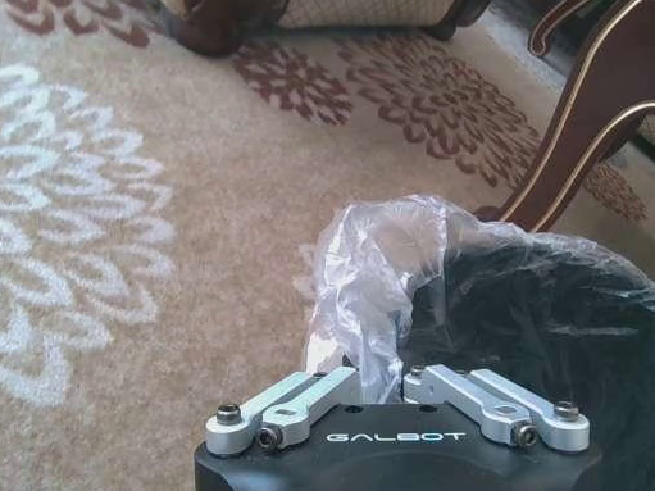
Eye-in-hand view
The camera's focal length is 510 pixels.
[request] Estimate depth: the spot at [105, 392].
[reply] 39.0 centimetres.
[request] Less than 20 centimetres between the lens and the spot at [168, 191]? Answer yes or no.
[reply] No.
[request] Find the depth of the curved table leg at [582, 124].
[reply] 58.3 centimetres.
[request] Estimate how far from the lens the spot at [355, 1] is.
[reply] 92.8 centimetres.
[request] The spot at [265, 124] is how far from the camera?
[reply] 71.6 centimetres.
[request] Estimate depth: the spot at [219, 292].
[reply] 49.6 centimetres.
